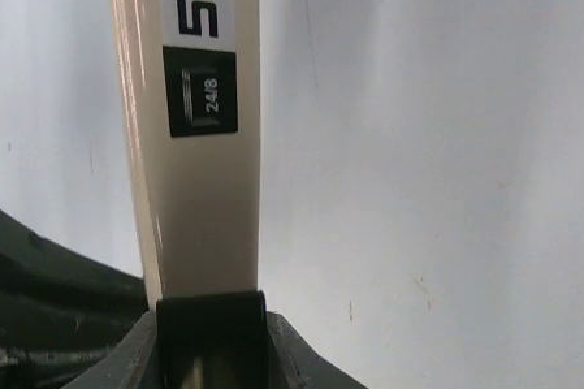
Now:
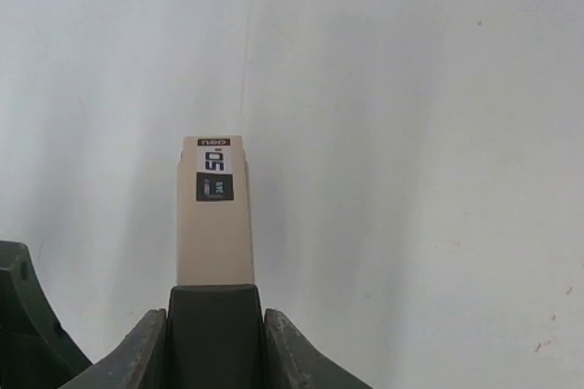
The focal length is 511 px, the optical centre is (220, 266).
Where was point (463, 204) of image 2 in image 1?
out of view
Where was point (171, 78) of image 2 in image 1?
out of view
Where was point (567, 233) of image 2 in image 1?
out of view
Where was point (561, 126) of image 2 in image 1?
out of view
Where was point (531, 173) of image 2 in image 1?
out of view
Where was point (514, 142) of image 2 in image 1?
out of view
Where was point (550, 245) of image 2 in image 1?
out of view
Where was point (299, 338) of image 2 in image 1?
on the gripper
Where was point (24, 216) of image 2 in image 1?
[64, 104]
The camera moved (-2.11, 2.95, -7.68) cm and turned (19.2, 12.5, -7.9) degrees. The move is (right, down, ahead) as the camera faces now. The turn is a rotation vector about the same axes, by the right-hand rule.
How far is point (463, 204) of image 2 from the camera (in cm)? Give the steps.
In image 1: out of view, so can't triangulate
Depth: about 27.2 cm
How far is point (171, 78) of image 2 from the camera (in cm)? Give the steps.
In image 1: out of view, so can't triangulate
Depth: about 40.5 cm
